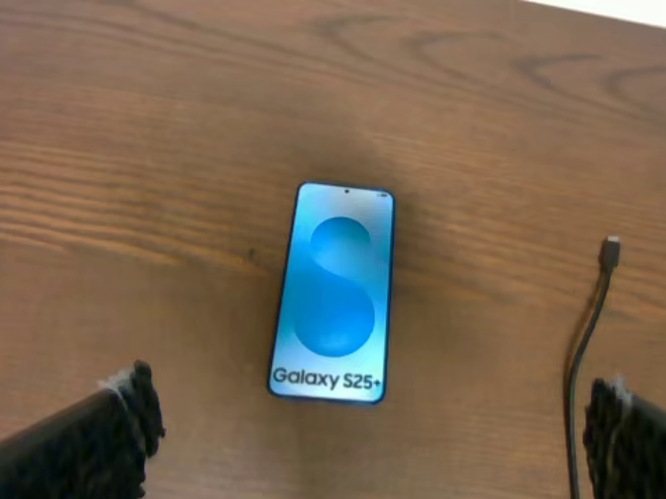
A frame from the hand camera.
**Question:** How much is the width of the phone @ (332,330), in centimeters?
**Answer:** I'd put it at 7.3 centimeters.

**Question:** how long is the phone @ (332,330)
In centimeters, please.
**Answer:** around 15.4 centimeters

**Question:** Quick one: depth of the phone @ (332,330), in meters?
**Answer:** About 0.299 meters.

